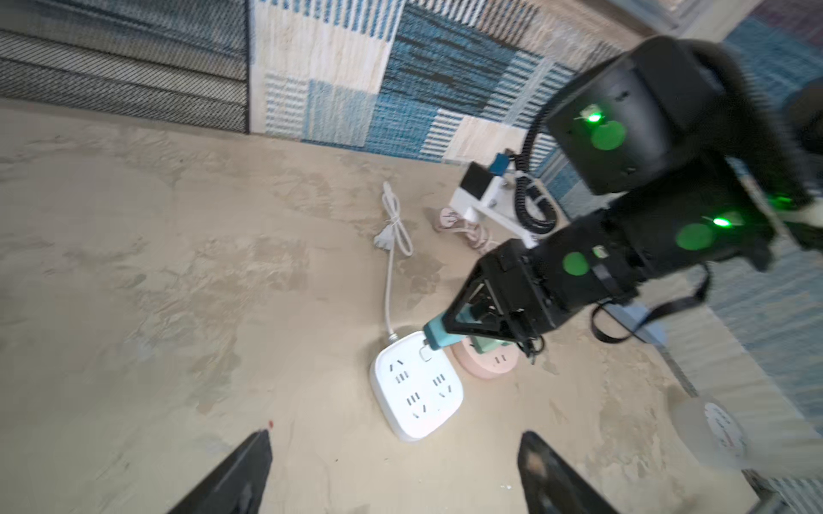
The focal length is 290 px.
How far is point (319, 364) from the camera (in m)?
0.341
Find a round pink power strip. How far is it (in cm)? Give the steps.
Pixel: (487, 365)
Edge pixels: (453, 354), (515, 364)
Size in pixels = sqrt((515 - 453)**2 + (364 - 354)**2) = 63 px
Actual size ~ 8.8 cm
Depth = focal length * actual size / size in pixels = 290 * 8.8 / 63 = 40.5 cm
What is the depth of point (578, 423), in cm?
42.2
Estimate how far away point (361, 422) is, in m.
0.322
